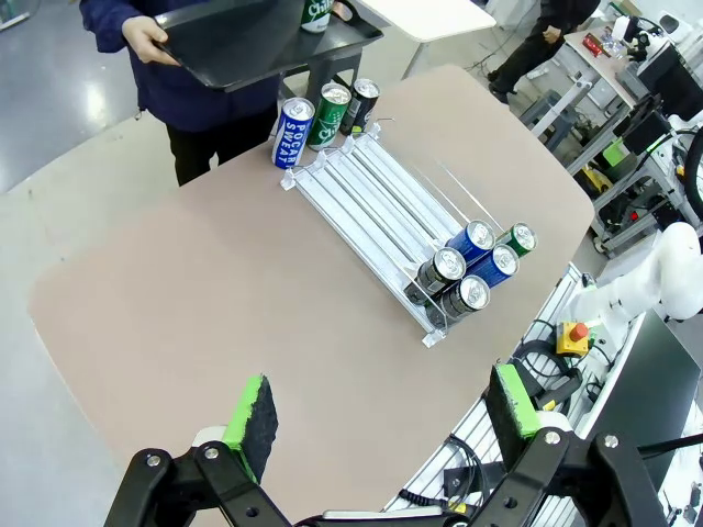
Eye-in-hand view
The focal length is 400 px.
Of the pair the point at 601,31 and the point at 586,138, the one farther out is the point at 586,138.
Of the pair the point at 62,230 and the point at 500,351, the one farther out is the point at 62,230.
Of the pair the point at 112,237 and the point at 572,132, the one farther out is the point at 572,132.
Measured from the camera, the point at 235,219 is 2.1 ft away.
